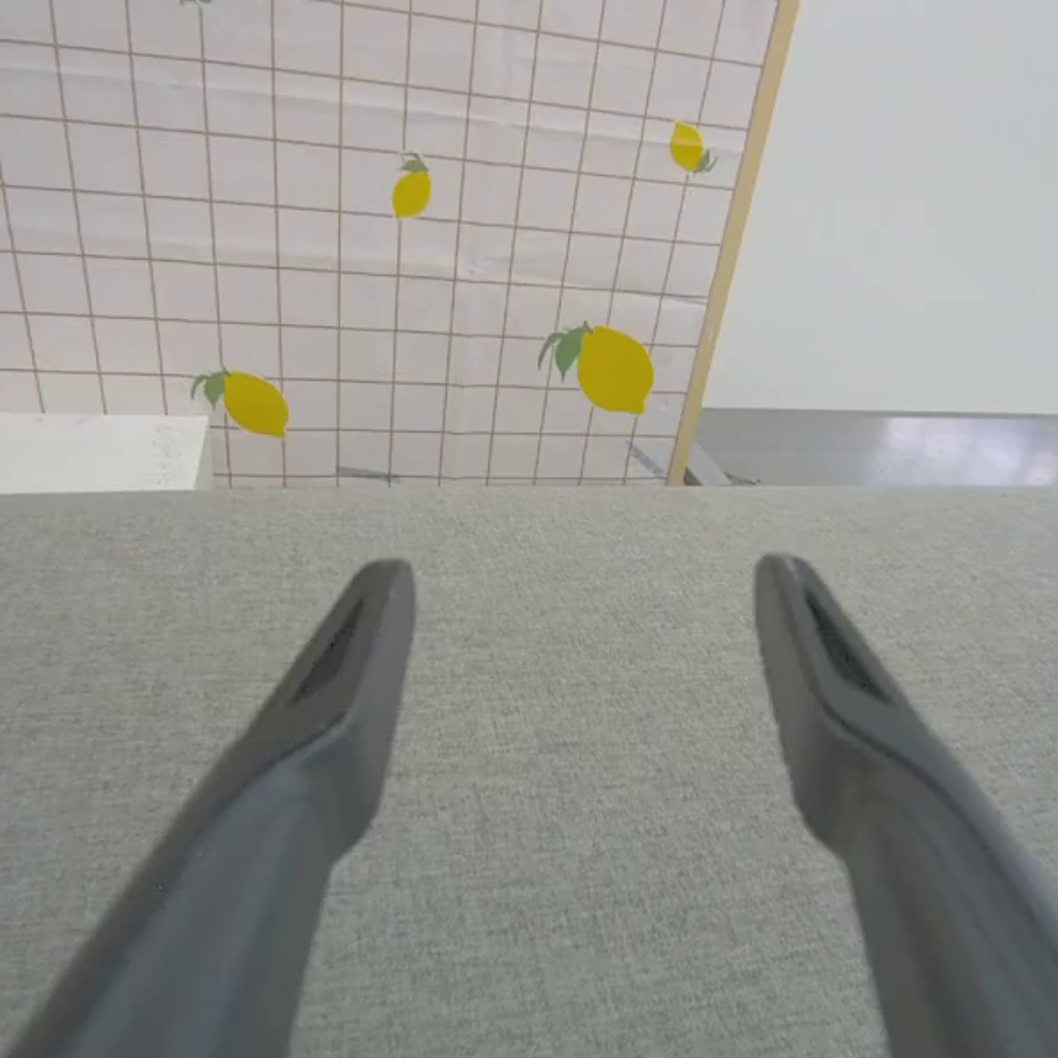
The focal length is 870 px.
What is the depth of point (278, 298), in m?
0.746
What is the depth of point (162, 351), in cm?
74.9
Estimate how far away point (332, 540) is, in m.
0.285
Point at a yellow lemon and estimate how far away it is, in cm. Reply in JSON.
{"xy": [255, 401], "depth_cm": 79.3}
